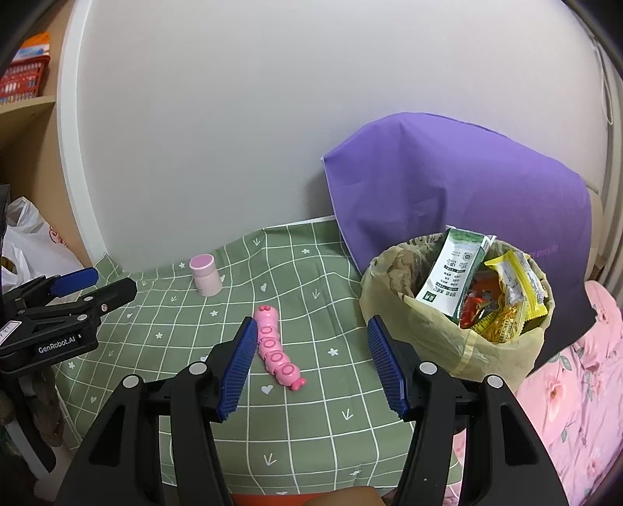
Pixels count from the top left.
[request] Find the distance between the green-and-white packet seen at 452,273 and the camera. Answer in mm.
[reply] 272
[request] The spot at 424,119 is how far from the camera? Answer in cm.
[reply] 33.8
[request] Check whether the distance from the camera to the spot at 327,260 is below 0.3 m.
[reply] no
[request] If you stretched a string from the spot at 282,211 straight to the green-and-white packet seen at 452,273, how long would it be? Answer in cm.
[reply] 31.6
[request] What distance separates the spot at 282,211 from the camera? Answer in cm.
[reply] 44.7
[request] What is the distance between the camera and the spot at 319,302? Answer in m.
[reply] 0.394
